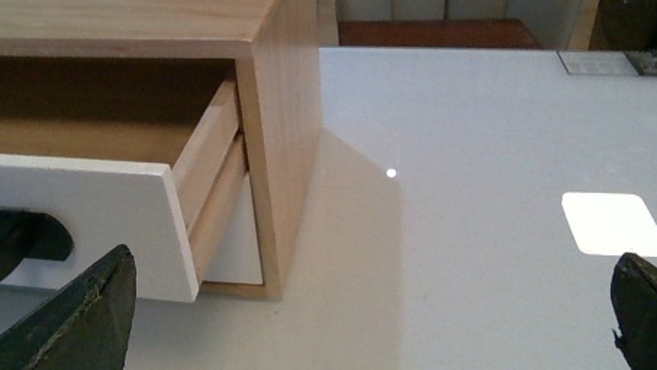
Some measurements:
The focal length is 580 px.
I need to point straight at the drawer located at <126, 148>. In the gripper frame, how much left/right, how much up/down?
It's 0.143m left and 0.131m down in the gripper's frame.
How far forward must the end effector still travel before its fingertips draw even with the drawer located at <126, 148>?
0.259m.
